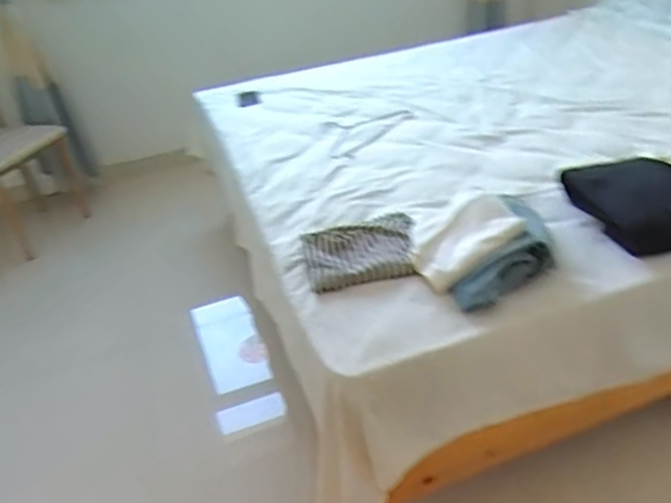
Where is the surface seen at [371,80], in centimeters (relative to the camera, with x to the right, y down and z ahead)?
(12.8, -60.8, 214.1)

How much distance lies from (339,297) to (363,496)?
1.154 ft

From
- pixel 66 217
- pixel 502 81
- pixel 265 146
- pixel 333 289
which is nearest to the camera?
pixel 333 289

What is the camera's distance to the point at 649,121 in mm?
1582

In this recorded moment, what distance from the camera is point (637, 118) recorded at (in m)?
1.62

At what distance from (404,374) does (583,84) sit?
1.40 metres

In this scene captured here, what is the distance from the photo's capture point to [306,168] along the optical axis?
1655 millimetres

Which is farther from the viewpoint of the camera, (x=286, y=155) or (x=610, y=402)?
(x=286, y=155)

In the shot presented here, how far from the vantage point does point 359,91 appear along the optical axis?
2.07 m

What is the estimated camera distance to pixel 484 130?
170.0cm

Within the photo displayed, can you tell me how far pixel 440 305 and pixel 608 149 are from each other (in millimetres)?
756

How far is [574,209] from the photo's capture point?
1.27 metres

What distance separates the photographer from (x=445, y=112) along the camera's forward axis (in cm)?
184.5

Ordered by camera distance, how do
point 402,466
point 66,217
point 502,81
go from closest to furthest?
point 402,466 → point 502,81 → point 66,217

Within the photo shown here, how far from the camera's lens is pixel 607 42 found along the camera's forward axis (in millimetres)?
2177

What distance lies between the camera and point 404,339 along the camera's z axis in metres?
1.00

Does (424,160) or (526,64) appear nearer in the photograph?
(424,160)

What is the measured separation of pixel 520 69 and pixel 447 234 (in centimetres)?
117.6

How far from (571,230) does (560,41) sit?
1.33m

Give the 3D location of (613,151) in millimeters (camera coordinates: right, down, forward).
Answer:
(695, -251, 1487)

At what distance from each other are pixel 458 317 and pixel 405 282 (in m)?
0.14

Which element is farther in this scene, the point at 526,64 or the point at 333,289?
the point at 526,64

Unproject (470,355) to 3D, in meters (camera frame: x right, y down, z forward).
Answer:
(0.223, 0.172, 0.990)
